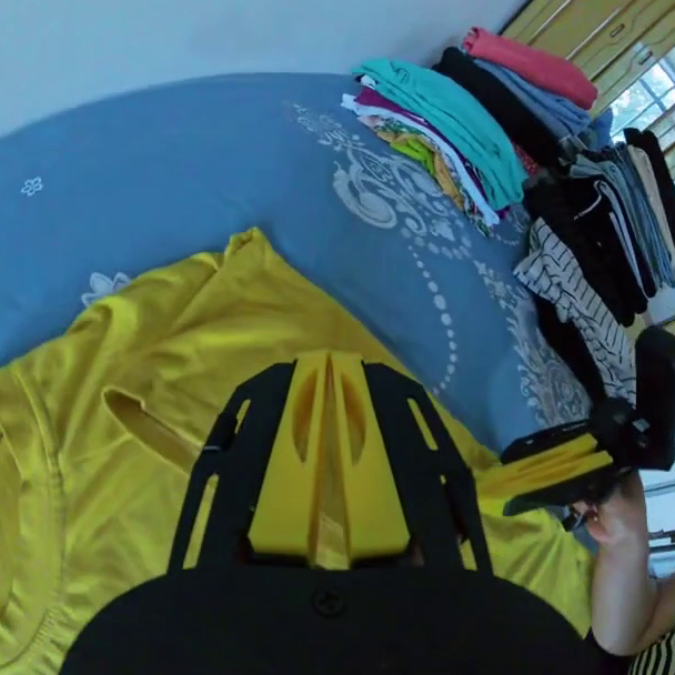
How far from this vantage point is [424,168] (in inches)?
22.10

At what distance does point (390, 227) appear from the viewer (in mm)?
415

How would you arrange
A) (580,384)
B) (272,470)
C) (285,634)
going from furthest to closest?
(580,384), (272,470), (285,634)

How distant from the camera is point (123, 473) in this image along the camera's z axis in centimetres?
16.5

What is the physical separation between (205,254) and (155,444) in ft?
0.546

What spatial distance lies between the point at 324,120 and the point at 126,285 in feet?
1.512

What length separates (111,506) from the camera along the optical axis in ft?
0.502

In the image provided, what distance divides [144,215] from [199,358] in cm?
16.5

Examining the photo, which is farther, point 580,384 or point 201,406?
point 580,384

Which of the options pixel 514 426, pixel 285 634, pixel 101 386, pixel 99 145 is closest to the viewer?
pixel 285 634

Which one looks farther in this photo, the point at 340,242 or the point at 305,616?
the point at 340,242

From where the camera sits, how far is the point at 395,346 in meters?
0.326

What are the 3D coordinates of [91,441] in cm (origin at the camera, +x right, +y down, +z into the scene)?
(-16.6, 6.6, 16.1)

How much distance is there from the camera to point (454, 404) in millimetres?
330

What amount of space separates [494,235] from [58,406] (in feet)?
2.289

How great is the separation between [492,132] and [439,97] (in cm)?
11.7

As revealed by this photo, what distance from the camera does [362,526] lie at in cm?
6.1

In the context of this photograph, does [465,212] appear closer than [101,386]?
No

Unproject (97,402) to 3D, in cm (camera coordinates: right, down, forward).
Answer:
(-16.6, 4.2, 17.2)

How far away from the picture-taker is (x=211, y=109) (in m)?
0.368

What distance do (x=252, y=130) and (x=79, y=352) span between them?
0.377m

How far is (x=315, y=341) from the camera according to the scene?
26.9cm

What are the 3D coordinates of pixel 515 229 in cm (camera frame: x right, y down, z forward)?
(41.9, -26.1, 64.5)
